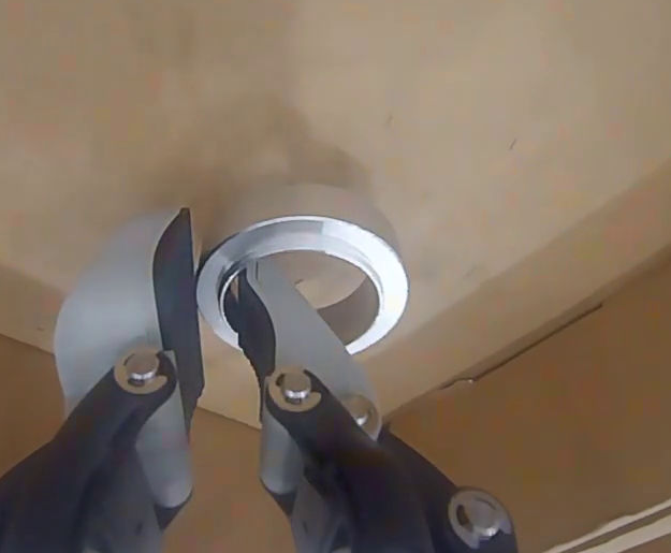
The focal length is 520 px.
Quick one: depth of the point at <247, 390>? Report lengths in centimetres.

Approx. 18.7 centimetres.

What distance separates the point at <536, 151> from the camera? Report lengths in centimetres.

Approx. 14.8 centimetres.

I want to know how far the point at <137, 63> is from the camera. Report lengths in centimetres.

Approx. 9.8 centimetres.

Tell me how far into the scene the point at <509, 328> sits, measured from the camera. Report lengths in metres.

Approx. 0.204 metres.

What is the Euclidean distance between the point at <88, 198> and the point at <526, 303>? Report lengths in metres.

Approx. 0.151 metres.

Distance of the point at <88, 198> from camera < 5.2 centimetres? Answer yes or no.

No.

